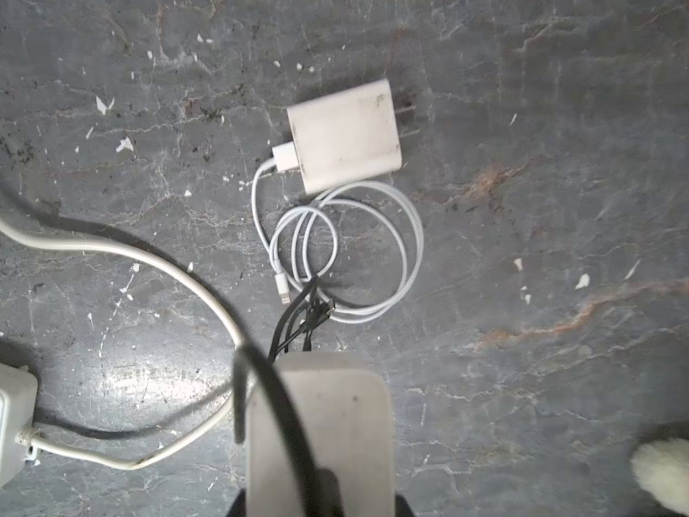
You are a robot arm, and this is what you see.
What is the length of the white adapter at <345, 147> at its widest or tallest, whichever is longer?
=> Approximately 0.07 meters
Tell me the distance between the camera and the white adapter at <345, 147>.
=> Approximately 0.21 meters
